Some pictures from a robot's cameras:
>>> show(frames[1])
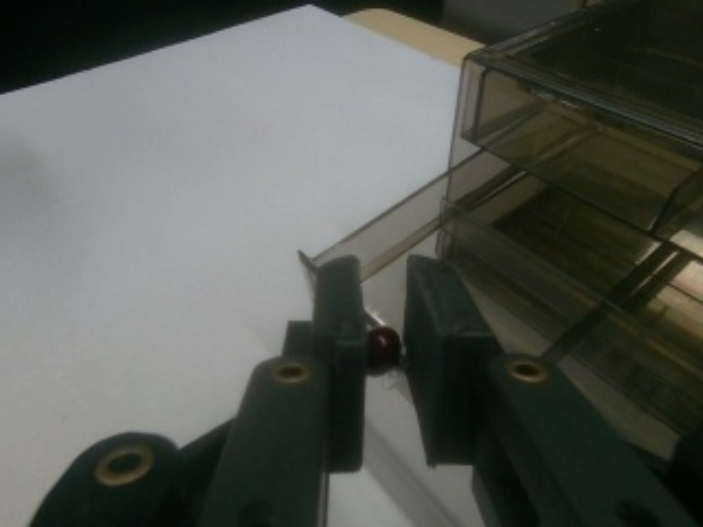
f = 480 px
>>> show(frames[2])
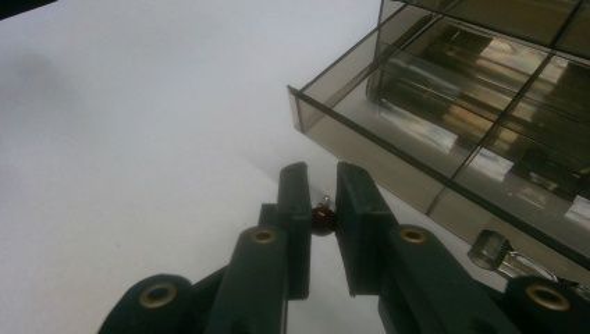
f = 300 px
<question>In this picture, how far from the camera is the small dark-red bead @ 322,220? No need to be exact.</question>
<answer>Approx. 0.10 m.</answer>
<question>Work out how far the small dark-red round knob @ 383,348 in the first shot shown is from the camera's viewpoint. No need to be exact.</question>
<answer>Approx. 0.10 m.</answer>
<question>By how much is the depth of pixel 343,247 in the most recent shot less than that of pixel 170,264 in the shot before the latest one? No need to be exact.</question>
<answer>0.16 m.</answer>
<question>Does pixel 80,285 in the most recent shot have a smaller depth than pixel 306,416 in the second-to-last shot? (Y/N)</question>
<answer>N.</answer>
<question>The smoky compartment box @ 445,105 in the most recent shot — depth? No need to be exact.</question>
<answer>Approx. 0.21 m.</answer>
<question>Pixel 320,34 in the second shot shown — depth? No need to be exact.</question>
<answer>Approx. 0.28 m.</answer>
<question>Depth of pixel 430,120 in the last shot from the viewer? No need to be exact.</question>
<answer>Approx. 0.20 m.</answer>
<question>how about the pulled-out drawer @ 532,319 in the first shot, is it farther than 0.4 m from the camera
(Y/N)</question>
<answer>N.</answer>
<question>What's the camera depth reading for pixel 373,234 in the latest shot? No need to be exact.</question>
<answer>Approx. 0.07 m.</answer>
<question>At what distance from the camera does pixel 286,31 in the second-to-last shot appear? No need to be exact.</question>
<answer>Approx. 0.49 m.</answer>
